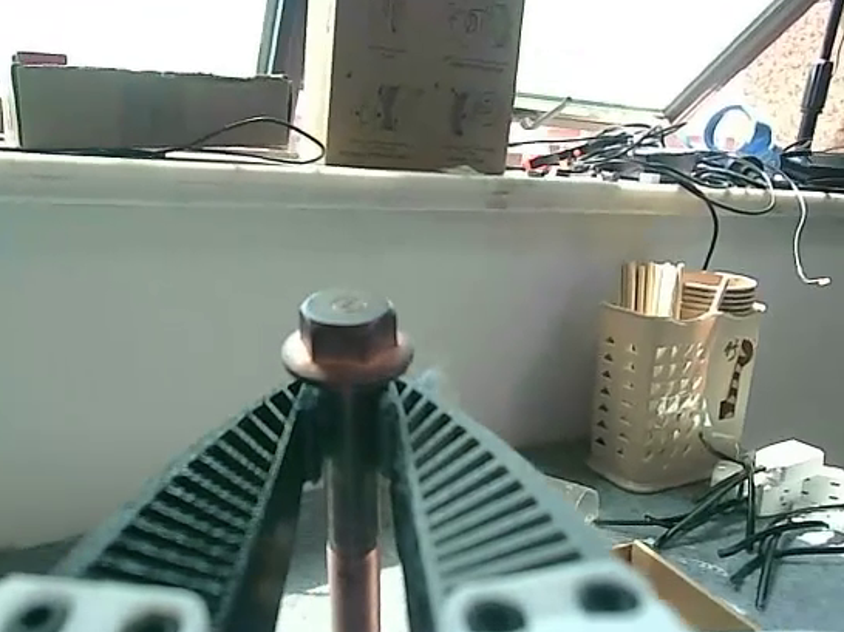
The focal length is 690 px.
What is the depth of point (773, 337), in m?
0.823
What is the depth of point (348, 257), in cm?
55.2
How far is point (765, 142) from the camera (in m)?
0.903
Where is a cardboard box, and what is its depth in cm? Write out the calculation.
Location: (415, 23)
Endpoints: (306, 43), (517, 61)
Size in pixels = √((517 − 306)² + (61 − 43)²) = 212 px
True size ≈ 19.0 cm
Depth = focal length × true size / size in pixels = 690 × 19.0 / 212 = 61.8 cm
